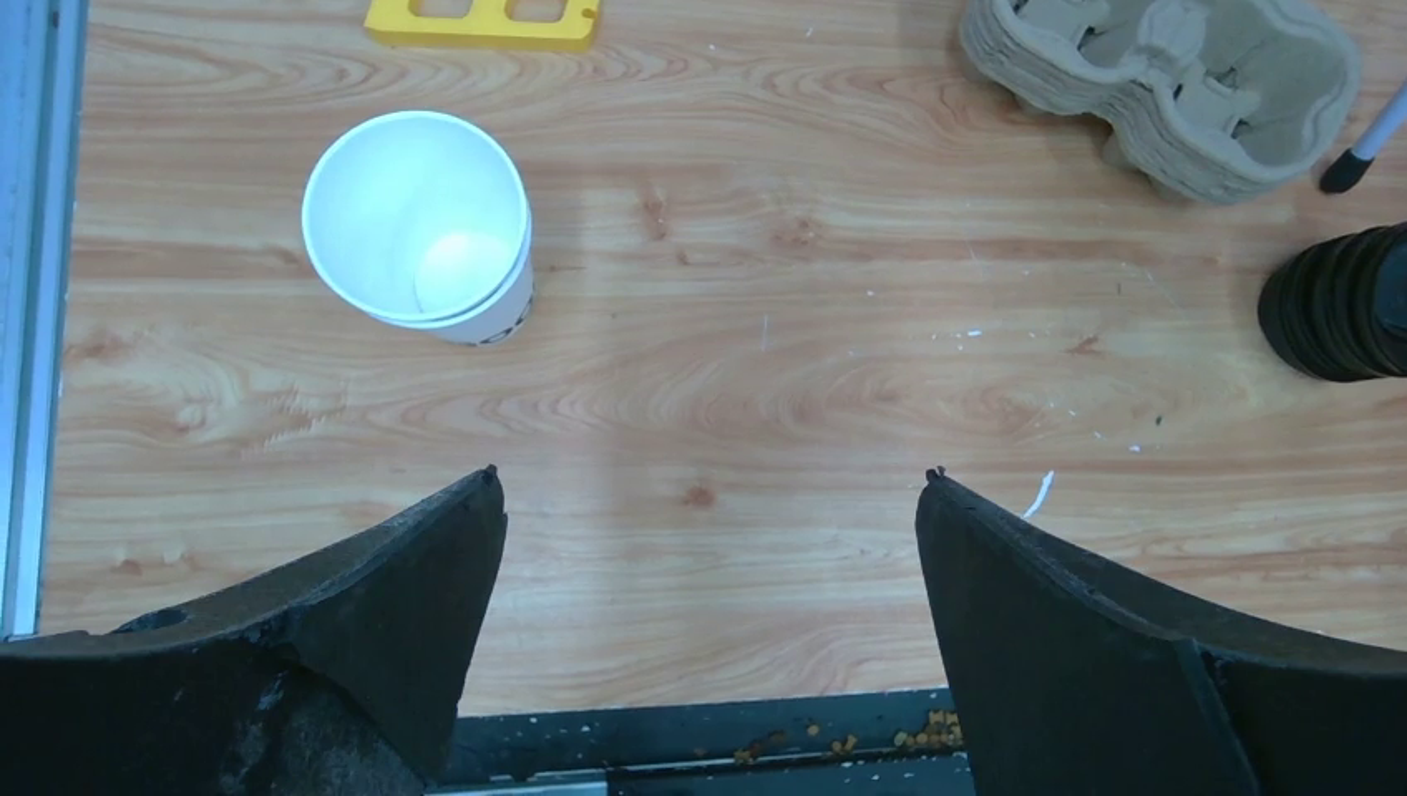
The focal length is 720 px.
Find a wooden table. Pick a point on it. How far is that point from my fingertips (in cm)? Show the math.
Where the fingertips would meet: at (709, 489), depth ~ 14.9 cm
Wooden table: at (745, 417), depth ~ 42.4 cm
Ahead = object depth - fingertip depth = 42.4 - 14.9 = 27.5 cm
Right of the fingertips ~ 1.9 cm
Down from the fingertips ~ -1.0 cm
Total distance = sqrt(ahead**2 + right**2 + down**2) = sqrt(27.5**2 + 1.9**2 + (-1.0)**2) = 27.6 cm
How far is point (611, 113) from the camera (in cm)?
43.7
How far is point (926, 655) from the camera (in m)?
0.419
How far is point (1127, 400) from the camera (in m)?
0.452
